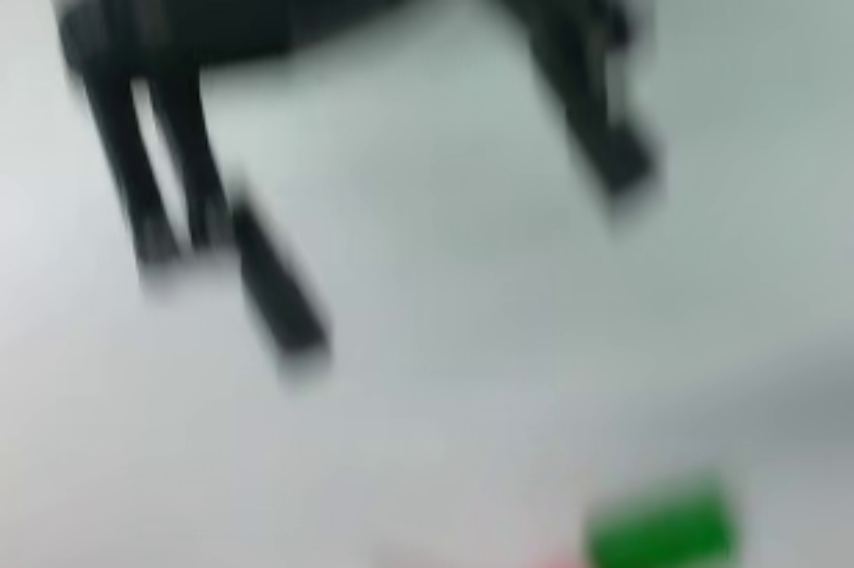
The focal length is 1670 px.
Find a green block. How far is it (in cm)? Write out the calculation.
Position in the image: (644, 541)
Edges: (586, 557), (731, 521)
Span in pixels = sqrt((731 - 586)^2 + (557 - 521)^2) = 149 px
Real span ≈ 3.3 cm
Depth = focal length * real span / span in pixels = 1670 * 3.3 / 149 = 37.0 cm
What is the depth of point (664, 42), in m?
0.458
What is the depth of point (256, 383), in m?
0.411
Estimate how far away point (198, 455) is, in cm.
40.2
